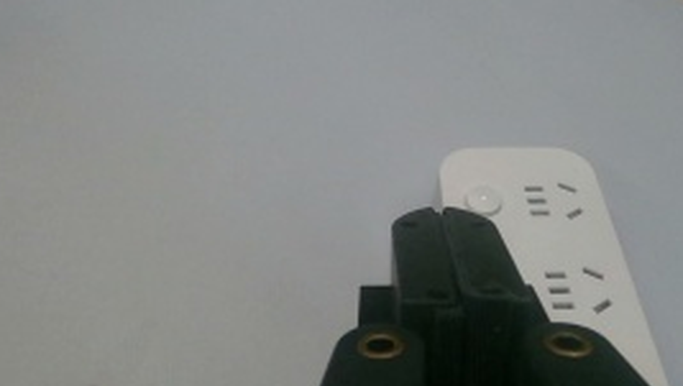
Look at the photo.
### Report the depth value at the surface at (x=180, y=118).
around 30.1 cm

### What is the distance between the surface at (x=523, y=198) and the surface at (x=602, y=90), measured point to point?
around 13.6 cm

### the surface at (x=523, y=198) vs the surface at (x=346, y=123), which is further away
the surface at (x=346, y=123)

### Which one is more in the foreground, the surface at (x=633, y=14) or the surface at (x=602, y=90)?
the surface at (x=602, y=90)

